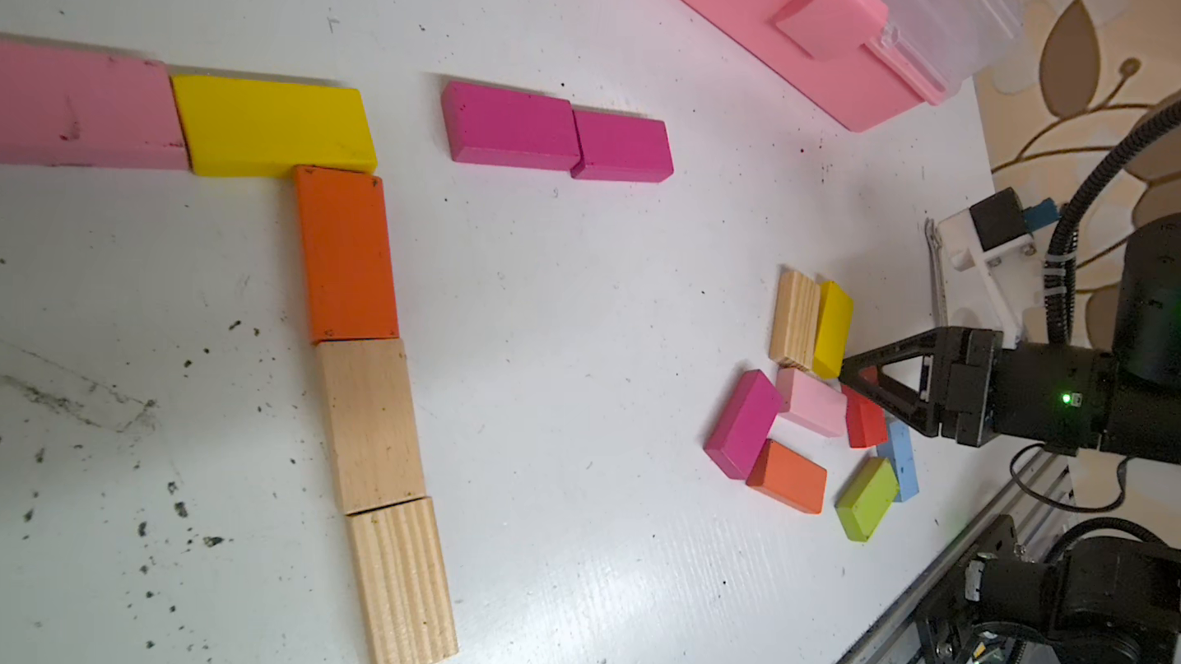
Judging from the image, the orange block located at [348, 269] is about 0.06 m long.
